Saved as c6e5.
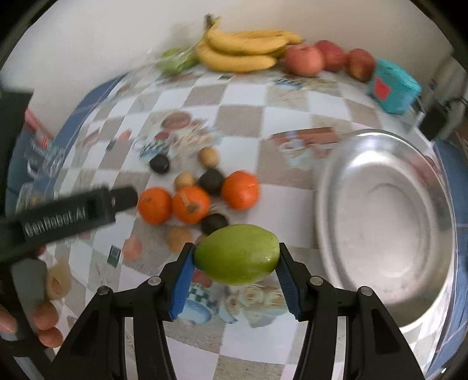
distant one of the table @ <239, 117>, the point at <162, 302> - The table @ <239, 117>
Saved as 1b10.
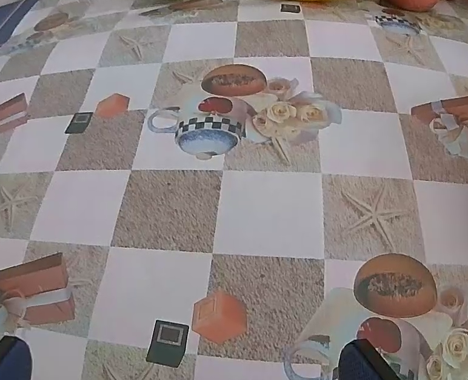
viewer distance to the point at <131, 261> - 0.219 m
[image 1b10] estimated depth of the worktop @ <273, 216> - 0.229 m
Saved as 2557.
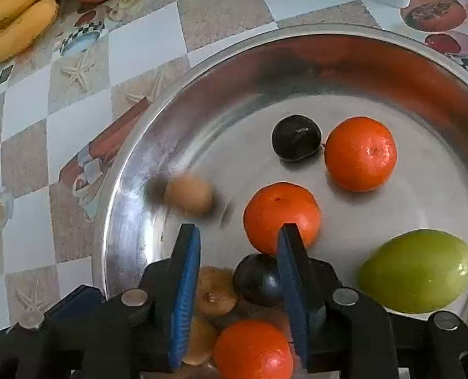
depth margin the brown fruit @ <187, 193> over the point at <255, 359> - 0.051 m
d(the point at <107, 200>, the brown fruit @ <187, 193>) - 0.045 m
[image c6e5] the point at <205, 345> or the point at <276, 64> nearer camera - The point at <205, 345>
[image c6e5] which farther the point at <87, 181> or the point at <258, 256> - The point at <87, 181>
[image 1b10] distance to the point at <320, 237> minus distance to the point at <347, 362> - 0.119 m
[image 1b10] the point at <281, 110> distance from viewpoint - 0.278 m
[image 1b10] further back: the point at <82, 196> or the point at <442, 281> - The point at <82, 196>
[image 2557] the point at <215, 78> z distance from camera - 0.183 m
